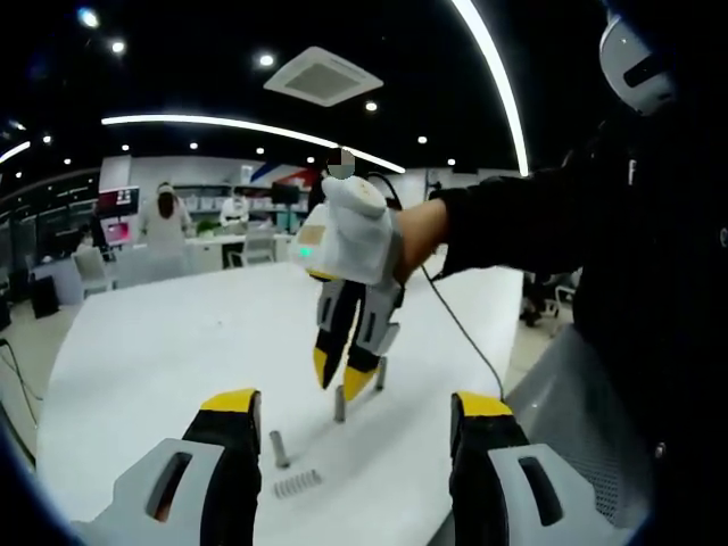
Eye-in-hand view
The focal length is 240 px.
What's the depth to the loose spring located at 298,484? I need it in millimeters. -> approx. 177 mm
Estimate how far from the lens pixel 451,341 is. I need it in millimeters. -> approx. 522 mm
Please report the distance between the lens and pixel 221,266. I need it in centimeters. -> approx. 279.5 cm
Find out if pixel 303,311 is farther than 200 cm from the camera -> no
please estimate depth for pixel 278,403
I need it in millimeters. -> approx. 301 mm
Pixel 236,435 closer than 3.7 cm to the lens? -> no
